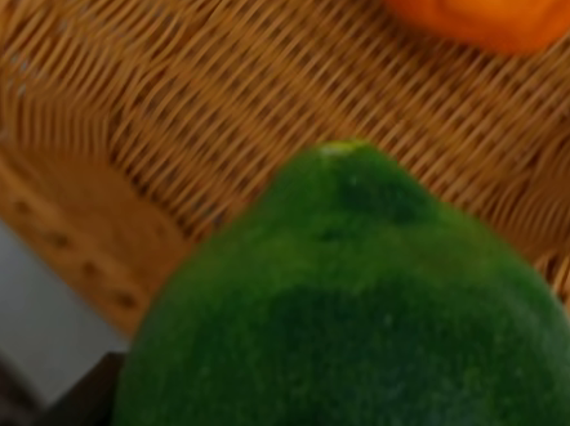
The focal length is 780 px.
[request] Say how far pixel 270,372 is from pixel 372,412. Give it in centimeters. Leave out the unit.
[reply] 1.1
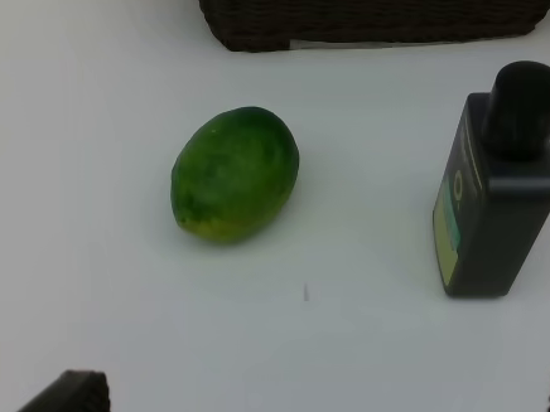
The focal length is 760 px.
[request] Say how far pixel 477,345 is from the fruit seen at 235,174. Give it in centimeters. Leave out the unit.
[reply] 16.0
